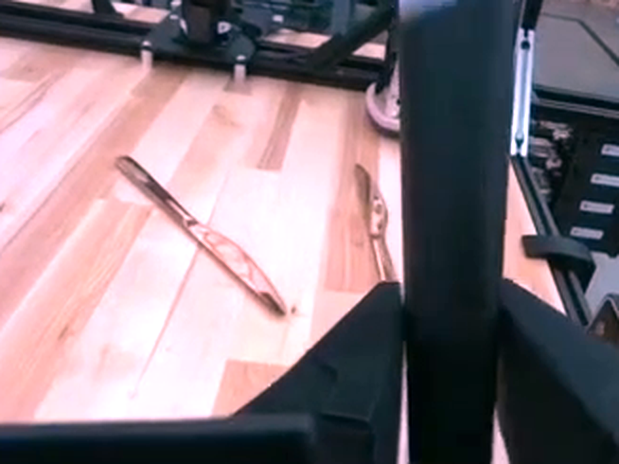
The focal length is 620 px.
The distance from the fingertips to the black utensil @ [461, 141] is 1.6in.
